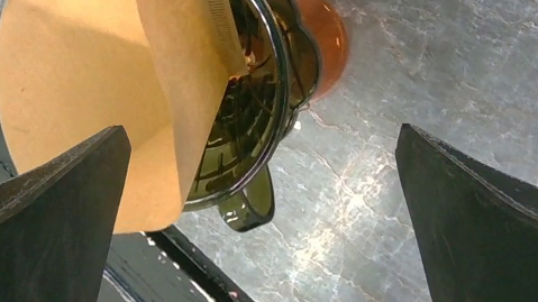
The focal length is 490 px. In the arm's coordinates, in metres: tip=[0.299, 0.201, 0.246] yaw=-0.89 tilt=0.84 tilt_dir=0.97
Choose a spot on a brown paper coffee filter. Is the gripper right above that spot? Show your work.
Brown paper coffee filter: at (119, 54)
Where the gripper would land: (285, 122)
Offset right in the picture ≈ -0.048 m
Offset up in the picture ≈ 0.026 m
Picture right, in the arm's axes = (cos(yaw), sin(yaw)) = (cos(-0.89), sin(-0.89)) = (0.629, -0.777)
Picture up, in the arm's axes = (-sin(yaw), cos(yaw)) = (0.777, 0.629)
Move = offset right · picture right + offset up · picture up = -0.048 · (0.629, -0.777) + 0.026 · (0.777, 0.629) = (-0.010, 0.054) m
Target = tip + move = (0.299, 0.201) + (-0.010, 0.054) = (0.289, 0.255) m
Distance to move = √((-0.010)² + 0.054²) = 0.055 m
Lined up (within 0.02 m)? 0.055 ≥ 0.02, so no
